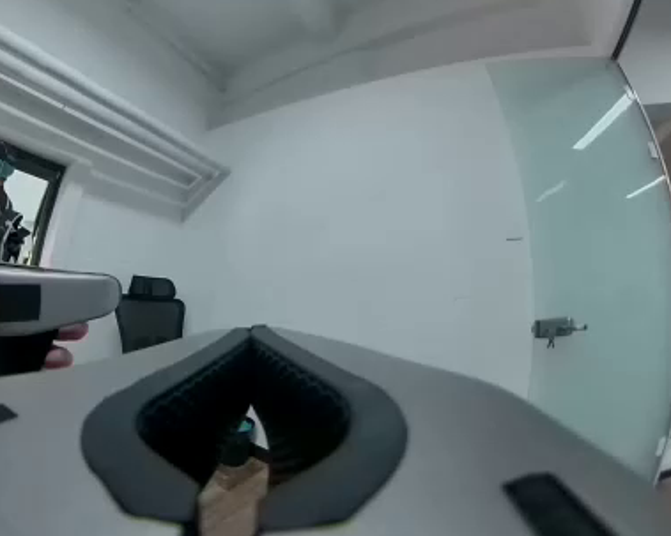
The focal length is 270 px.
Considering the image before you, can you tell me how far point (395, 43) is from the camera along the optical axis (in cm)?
166.4

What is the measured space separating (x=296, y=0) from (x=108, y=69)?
5.184ft

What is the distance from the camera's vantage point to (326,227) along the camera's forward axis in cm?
163.2

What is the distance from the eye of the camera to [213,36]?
1637 mm

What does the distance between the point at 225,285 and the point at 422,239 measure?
4.327 feet

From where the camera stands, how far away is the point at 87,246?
1.297m

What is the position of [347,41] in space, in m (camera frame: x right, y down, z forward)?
(0.227, -1.819, 1.752)

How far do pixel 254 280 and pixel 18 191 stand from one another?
1.824 meters

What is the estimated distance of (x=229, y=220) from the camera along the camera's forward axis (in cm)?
187.6

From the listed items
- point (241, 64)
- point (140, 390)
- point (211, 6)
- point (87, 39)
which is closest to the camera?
point (140, 390)

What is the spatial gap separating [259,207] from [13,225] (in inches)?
58.55

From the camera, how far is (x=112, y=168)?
4.466ft

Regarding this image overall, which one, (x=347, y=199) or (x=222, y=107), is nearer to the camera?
(x=347, y=199)

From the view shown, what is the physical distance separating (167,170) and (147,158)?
21.8cm

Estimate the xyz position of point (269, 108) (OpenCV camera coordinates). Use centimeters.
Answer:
(-48.2, -129.5, 187.8)

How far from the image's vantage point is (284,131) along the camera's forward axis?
1.775 meters

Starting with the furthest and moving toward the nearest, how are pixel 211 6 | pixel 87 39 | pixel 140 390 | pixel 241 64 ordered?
1. pixel 241 64
2. pixel 211 6
3. pixel 87 39
4. pixel 140 390

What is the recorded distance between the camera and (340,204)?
1.612m

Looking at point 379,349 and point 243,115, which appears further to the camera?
point 243,115

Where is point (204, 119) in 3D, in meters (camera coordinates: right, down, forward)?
(-1.177, -1.375, 2.008)

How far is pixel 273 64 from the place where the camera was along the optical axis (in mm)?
1969

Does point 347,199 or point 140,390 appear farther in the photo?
point 347,199

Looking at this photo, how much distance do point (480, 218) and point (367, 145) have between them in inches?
30.21
